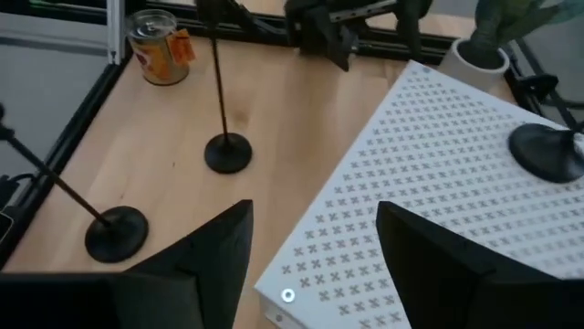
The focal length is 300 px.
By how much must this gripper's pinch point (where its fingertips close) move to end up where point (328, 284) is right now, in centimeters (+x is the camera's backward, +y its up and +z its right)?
(-10.1, -6.8, 1.7)

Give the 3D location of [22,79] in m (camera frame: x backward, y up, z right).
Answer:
(-1.435, 0.412, -1.312)

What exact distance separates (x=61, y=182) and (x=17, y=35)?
207.9 cm

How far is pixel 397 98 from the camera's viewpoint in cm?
32.1

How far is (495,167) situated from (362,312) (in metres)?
0.193

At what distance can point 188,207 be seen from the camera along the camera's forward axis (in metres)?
0.378

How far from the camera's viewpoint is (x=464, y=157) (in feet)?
0.934

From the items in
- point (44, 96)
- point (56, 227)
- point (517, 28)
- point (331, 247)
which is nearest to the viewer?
point (331, 247)

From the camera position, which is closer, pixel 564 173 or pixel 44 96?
pixel 564 173

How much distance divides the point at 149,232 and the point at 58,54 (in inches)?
70.41

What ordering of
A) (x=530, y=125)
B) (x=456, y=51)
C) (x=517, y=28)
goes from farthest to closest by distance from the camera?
(x=456, y=51), (x=517, y=28), (x=530, y=125)

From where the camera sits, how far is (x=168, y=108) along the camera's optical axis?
46.7 centimetres

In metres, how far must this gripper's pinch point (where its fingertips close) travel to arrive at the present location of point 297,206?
0.284

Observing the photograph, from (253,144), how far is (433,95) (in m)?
0.247

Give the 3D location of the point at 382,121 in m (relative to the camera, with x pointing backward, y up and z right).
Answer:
(-0.302, 0.043, 0.094)

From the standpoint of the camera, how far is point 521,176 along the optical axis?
0.277 meters

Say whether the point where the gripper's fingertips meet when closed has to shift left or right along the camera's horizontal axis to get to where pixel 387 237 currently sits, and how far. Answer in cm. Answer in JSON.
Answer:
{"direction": "right", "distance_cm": 2.1}

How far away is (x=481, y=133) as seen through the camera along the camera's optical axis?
30.3 centimetres

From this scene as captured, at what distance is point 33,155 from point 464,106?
1.318 feet

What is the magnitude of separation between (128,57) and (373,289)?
0.545m

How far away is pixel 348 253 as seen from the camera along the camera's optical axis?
22.4 centimetres

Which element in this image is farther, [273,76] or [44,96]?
[44,96]

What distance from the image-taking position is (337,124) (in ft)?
1.556

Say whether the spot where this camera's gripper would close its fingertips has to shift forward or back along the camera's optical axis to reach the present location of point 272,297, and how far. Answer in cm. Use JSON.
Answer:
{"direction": "forward", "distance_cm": 9.4}

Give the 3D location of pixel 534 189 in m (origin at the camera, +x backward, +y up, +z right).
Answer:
(-0.269, -0.024, 0.224)

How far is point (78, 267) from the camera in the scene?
0.329m

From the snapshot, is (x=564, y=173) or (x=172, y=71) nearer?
(x=564, y=173)
